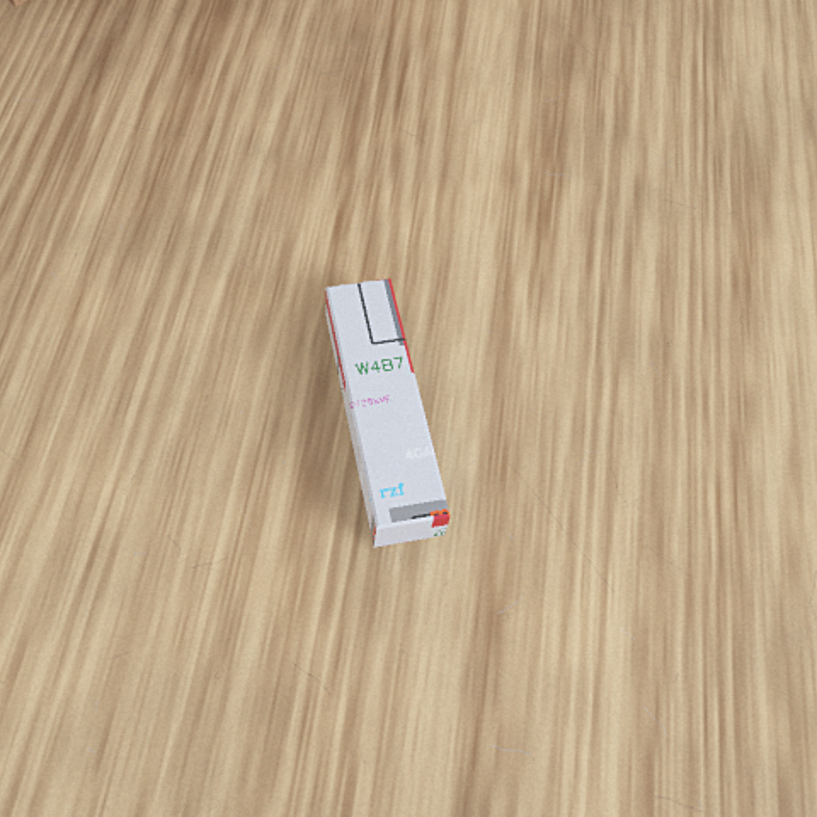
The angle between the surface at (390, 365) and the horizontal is 0°.
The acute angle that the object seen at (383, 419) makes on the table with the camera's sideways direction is 78°.
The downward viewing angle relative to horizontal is 62°.
